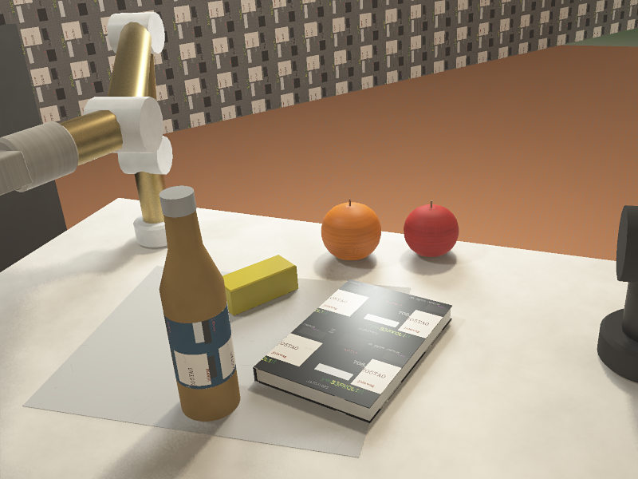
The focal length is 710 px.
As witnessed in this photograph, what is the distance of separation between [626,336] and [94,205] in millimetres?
2447

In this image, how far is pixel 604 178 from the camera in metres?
2.762

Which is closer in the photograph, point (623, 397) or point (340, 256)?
point (623, 397)

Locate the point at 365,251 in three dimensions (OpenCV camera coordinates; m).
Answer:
(0.062, 0.016, 0.941)

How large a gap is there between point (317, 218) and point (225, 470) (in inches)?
78.08

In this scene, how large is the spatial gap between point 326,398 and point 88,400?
0.250 metres

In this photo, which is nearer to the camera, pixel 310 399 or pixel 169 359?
pixel 310 399

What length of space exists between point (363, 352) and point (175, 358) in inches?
7.81

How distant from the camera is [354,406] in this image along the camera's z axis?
682 mm

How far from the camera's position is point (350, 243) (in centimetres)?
92.7

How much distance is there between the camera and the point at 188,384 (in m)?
0.677

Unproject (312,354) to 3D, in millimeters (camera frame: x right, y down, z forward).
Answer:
(-7, 121, 751)

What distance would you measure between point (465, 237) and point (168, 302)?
1860mm

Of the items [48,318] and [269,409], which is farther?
[48,318]

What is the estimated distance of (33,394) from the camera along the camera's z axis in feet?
2.456

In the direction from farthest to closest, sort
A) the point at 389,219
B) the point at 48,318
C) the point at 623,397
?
the point at 389,219 > the point at 48,318 > the point at 623,397

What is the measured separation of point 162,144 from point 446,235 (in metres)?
0.413

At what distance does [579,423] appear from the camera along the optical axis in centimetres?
66.1

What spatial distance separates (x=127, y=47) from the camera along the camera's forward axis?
2.770 ft

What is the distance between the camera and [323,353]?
751 millimetres

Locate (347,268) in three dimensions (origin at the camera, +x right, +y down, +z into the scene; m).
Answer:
(0.038, 0.039, 0.951)

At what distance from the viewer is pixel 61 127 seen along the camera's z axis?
624mm

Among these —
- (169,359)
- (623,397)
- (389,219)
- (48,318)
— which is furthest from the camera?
(389,219)
